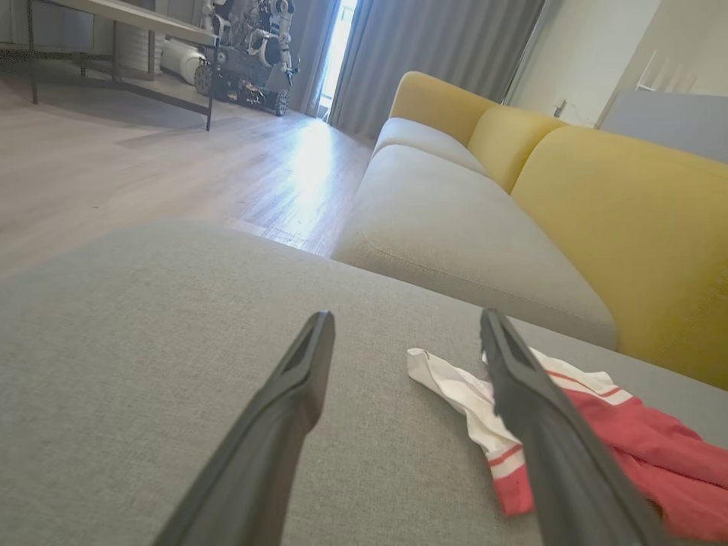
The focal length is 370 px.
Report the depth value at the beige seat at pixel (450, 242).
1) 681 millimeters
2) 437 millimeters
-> 1
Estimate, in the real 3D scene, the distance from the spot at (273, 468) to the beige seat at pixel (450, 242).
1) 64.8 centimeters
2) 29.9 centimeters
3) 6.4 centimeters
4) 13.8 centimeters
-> 1
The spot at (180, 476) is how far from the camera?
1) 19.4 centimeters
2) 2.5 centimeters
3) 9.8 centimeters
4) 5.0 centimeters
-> 1
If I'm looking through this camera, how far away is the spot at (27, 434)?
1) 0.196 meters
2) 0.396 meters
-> 1
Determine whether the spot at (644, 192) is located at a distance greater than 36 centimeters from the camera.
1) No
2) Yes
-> 2
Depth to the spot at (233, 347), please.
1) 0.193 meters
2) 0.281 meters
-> 2
